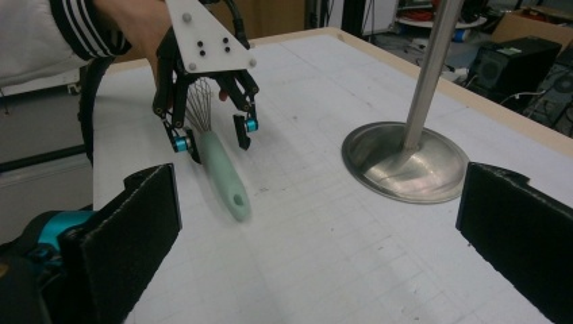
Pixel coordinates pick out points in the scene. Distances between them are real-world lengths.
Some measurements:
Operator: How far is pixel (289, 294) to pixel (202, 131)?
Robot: About 10 in.
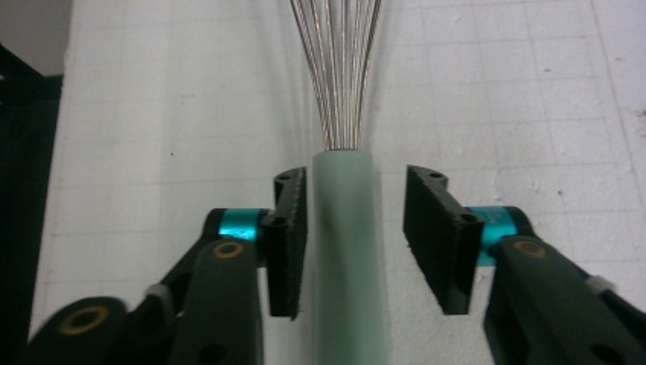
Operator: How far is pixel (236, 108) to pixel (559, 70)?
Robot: About 6 in.
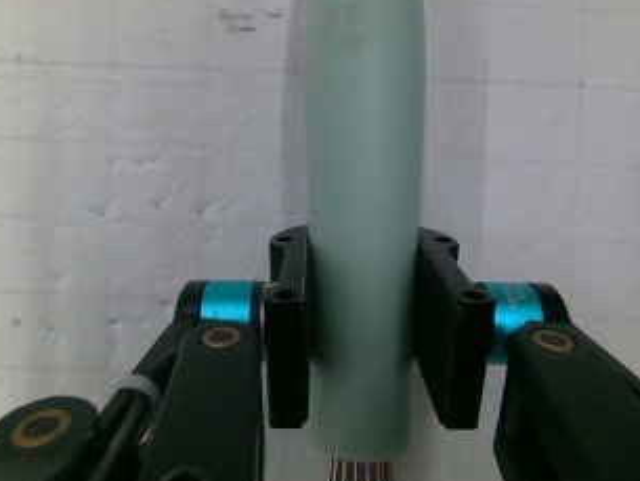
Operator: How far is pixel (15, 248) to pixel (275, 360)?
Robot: About 3 in.
